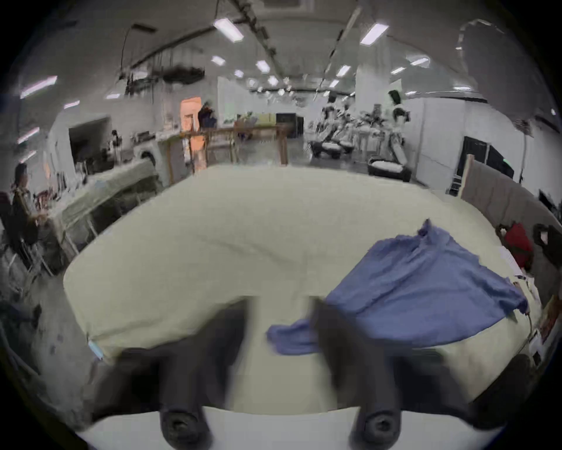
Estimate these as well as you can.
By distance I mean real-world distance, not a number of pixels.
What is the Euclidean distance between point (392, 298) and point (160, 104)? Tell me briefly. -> As the crow flies, point (392, 298) to point (160, 104) is 8.53 m.
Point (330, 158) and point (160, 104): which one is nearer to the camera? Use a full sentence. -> Point (330, 158) and point (160, 104) differ in depth, and the closer of them is point (330, 158).
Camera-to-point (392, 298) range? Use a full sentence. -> The estimated depth of point (392, 298) from the camera is 0.23 m.
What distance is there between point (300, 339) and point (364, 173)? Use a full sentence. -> Taking depth into account, point (300, 339) and point (364, 173) are 3.09 m apart.
